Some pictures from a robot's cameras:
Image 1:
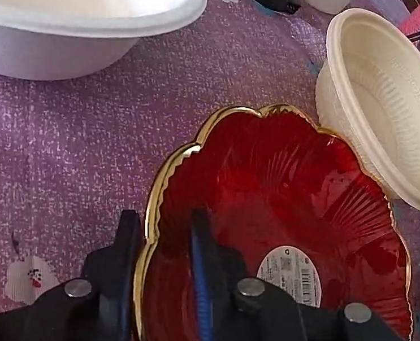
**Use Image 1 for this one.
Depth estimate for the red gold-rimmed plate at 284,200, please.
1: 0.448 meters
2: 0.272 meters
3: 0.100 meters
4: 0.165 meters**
4

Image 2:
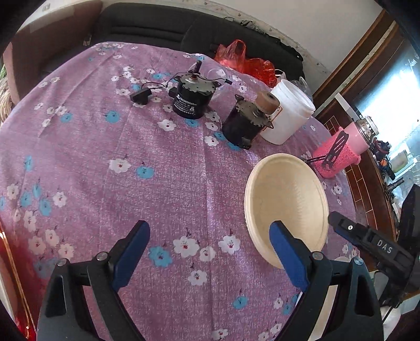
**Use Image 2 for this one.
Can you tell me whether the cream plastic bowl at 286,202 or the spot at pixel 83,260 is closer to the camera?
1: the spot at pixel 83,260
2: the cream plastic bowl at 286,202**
1

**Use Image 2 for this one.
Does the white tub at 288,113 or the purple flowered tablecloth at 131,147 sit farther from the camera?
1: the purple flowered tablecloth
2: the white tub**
2

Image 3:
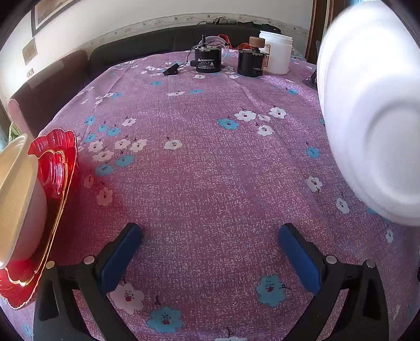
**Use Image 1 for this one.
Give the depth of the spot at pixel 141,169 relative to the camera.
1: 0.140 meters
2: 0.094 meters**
1

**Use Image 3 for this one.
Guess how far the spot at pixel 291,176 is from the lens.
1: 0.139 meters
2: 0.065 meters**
1

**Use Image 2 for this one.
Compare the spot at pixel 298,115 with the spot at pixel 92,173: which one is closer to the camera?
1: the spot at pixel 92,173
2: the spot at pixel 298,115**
1

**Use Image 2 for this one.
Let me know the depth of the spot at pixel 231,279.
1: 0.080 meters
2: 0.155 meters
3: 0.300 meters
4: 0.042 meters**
2

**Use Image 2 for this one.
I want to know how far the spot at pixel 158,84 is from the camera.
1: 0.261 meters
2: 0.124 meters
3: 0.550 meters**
1

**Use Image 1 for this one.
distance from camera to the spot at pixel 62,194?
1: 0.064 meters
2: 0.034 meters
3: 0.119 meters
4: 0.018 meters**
3

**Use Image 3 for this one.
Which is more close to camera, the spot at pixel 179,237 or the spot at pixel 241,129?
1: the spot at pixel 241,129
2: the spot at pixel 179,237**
2

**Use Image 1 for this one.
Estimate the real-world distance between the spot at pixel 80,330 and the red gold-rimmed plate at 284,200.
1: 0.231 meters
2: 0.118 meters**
2

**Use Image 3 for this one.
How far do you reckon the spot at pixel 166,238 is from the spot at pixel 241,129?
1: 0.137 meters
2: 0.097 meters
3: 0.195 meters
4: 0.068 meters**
1

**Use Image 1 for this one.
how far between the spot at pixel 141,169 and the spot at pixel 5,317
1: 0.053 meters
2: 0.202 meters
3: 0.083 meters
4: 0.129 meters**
3

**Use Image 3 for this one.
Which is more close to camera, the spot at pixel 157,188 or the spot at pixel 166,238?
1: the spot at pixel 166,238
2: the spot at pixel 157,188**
1

